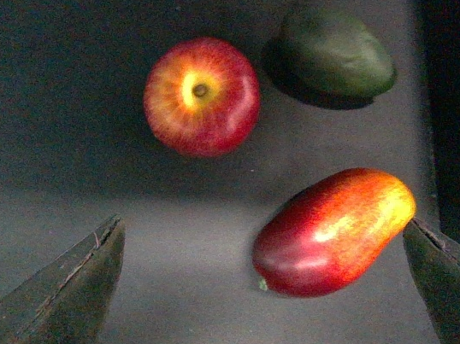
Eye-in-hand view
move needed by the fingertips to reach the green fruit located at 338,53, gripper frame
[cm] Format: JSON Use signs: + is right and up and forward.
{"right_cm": 6.3, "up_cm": 1.1, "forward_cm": 16.4}

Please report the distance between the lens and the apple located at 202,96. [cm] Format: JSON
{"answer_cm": 20.1}

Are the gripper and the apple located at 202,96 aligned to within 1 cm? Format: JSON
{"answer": false}

